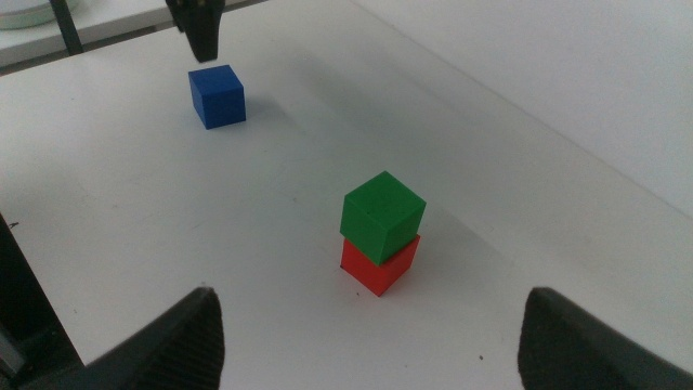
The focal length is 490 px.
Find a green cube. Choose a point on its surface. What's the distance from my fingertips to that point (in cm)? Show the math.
Where the fingertips would meet: at (369, 329), depth ≈ 11.9 cm
Green cube: at (383, 207), depth ≈ 39.7 cm
Ahead = object depth - fingertip depth = 39.7 - 11.9 = 27.8 cm
Right of the fingertips ≈ 2.9 cm
Down from the fingertips ≈ -2.4 cm
Total distance = sqrt(ahead^2 + right^2 + down^2) = sqrt(27.8^2 + 2.9^2 + (-2.4)^2) = 28.1 cm
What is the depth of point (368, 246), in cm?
41.3
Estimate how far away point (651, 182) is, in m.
0.580
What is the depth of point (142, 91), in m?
0.621
